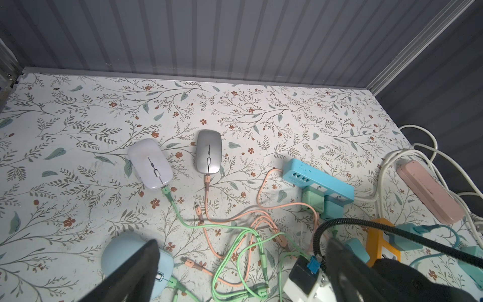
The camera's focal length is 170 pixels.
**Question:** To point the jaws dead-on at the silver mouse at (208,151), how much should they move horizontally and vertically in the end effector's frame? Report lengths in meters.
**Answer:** It's 0.072 m left and 0.082 m down.

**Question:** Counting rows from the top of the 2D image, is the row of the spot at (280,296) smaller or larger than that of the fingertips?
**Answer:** The row number is larger for the spot at (280,296).

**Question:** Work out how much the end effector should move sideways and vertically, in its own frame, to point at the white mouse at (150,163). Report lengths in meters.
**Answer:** It's 0.177 m left and 0.081 m down in the gripper's frame.

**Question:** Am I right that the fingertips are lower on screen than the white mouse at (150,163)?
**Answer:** Yes.

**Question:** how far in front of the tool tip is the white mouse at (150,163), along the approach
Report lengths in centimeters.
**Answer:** Estimated 22.0 cm.

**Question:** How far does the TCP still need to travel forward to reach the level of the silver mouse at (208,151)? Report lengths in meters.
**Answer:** Around 0.268 m forward.

